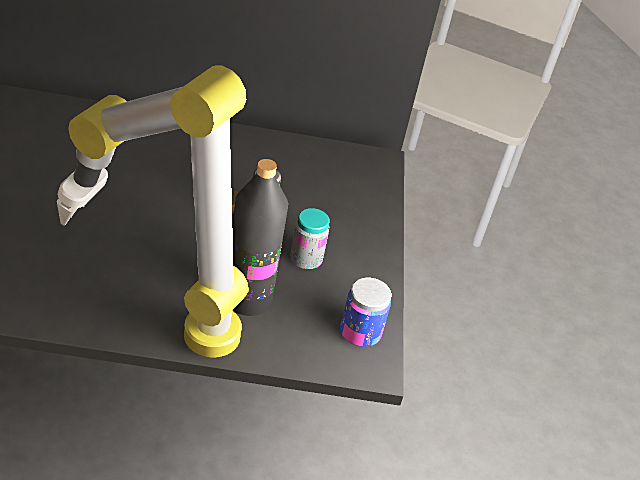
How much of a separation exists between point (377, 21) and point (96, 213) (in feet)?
2.413

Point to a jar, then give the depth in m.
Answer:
(310, 238), 1.696 m

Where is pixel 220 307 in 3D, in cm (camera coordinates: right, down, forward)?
(-16.0, 10.9, 147.9)

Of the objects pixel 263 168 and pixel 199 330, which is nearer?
pixel 263 168

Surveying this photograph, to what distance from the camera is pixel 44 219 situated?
1.749 m

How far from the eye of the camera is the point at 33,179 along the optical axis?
1827 mm

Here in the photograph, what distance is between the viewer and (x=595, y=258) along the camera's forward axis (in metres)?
3.182

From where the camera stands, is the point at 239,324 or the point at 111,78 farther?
the point at 111,78

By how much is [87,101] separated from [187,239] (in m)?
0.487

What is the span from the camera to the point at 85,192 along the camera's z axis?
5.018 feet

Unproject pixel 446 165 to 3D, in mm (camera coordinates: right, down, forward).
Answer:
(474, -279, 3447)

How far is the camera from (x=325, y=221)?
5.584 feet

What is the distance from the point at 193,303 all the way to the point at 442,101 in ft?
5.330

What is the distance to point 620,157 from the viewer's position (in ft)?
12.014

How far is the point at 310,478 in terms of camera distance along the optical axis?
2.367 meters

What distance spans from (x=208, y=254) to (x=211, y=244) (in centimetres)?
2.1

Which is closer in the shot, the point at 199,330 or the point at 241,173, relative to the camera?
the point at 199,330

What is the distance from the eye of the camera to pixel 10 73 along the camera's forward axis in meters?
2.161
